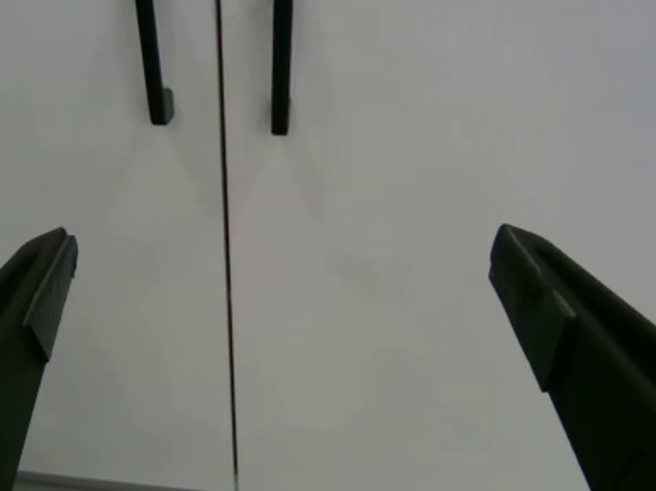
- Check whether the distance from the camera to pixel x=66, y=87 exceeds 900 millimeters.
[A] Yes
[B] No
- [B] No
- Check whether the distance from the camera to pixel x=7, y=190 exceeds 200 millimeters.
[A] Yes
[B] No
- [A] Yes
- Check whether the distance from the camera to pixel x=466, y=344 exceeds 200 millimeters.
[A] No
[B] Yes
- [B] Yes
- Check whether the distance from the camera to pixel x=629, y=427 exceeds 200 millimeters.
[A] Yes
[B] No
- [B] No
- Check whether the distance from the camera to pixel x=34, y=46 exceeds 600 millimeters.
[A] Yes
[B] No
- [B] No
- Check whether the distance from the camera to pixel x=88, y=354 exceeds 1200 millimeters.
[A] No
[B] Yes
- [A] No
